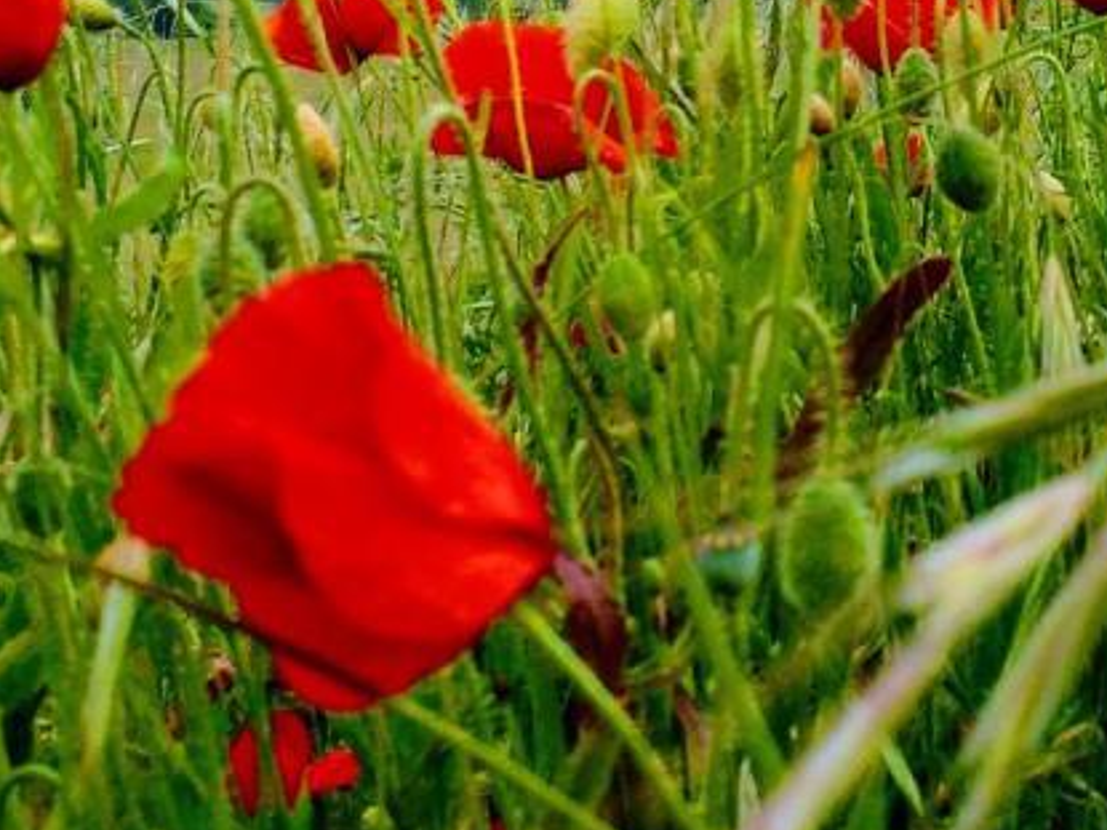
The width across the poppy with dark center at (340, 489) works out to 5.5 centimetres.
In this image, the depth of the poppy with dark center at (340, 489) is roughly 35.4 centimetres.
